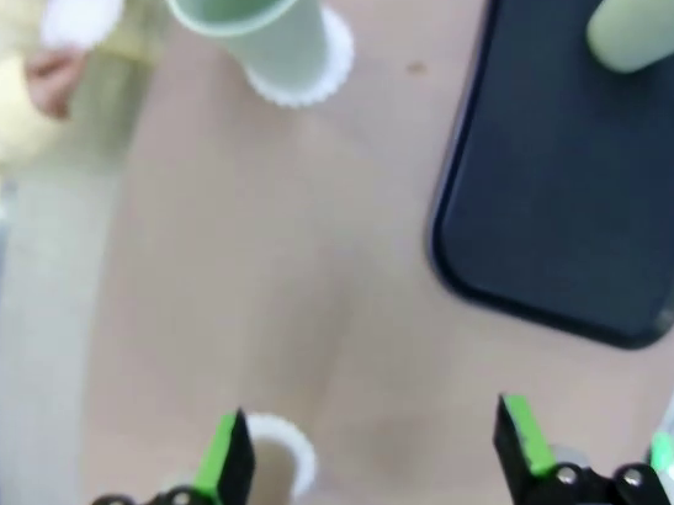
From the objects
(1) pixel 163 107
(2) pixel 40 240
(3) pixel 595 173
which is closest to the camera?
(3) pixel 595 173

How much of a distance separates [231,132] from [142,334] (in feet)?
0.698

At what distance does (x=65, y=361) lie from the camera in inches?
50.67

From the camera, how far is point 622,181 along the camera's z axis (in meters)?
0.350

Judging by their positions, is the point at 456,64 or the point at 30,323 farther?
the point at 30,323

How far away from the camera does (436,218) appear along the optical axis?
369mm

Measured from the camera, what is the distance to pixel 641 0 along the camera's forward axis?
23.1 centimetres

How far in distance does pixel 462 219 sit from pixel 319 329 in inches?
6.10

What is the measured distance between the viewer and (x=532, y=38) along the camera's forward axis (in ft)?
1.144

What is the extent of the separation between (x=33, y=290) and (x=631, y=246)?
5.264 ft

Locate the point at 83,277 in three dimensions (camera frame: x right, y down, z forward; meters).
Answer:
(-0.781, 0.074, 1.234)

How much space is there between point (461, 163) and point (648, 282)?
21.5 centimetres

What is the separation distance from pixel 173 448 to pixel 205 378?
0.313ft

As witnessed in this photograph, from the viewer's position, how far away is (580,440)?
370mm

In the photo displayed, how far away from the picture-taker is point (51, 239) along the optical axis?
125.1 cm

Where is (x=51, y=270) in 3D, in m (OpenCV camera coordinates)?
(-0.930, 0.052, 1.260)

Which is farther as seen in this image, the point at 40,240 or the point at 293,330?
the point at 40,240

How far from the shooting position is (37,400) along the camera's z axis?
4.377 ft

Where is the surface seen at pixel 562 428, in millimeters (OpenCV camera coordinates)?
(217, 167, 372)

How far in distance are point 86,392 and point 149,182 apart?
24.4 cm

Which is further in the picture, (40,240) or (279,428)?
(40,240)

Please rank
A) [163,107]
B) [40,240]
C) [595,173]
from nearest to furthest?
[595,173]
[163,107]
[40,240]

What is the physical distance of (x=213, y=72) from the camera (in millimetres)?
384
